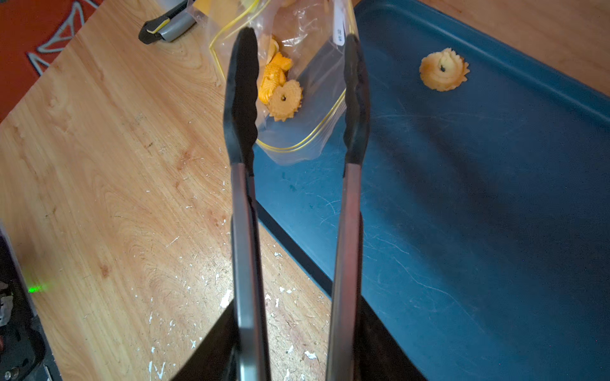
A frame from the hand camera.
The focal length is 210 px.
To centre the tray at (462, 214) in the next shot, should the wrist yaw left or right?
Right
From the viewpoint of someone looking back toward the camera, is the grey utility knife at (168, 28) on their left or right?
Right
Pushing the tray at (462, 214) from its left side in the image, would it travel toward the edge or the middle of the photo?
The edge
